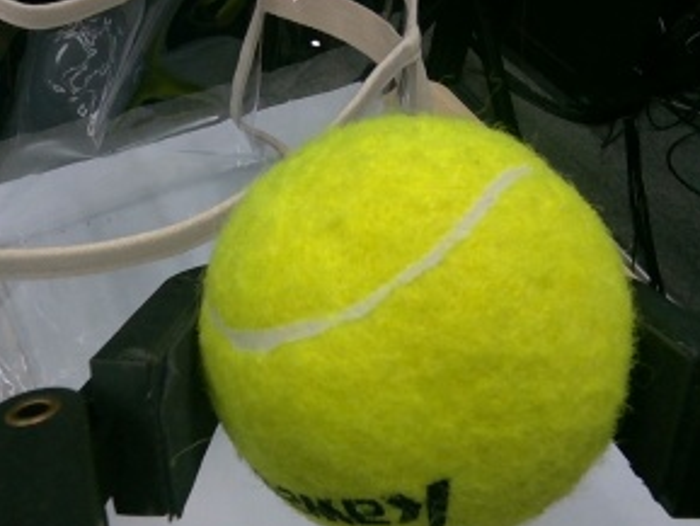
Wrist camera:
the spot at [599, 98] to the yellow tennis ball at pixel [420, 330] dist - 66.3 inches
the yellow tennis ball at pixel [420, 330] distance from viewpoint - 2.3 inches
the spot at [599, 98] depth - 59.4 inches
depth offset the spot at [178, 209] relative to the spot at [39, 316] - 2.5 inches
